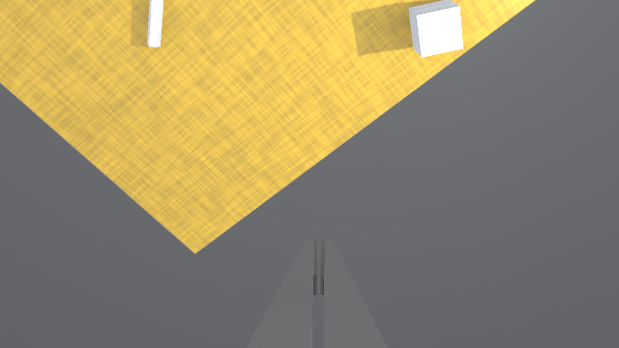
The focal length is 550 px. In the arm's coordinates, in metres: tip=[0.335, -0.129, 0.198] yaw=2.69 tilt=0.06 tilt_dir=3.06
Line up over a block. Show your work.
Block: at (436, 27)
Where the gripper would land: (301, 31)
Error right in the image: about 0.094 m
Error up in the image: about 0.009 m
Image right, in the arm's axes = (cos(yaw), sin(yaw)) = (cos(2.69), sin(2.69)) = (-0.900, 0.436)
Image up, in the arm's axes = (-sin(yaw), cos(yaw)) = (-0.436, -0.900)
Move = error right * image right + error up * image up = 0.094 * (-0.900, 0.436) + 0.009 * (-0.436, -0.900) = (-0.089, 0.033) m
Target = tip + move = (0.335, -0.129) + (-0.089, 0.033) = (0.246, -0.096) m
Distance to move = sqrt((-0.089)^2 + 0.033^2) = 0.095 m
Lined up to begin with (within 0.02 m)? 0.095 >= 0.02, so no
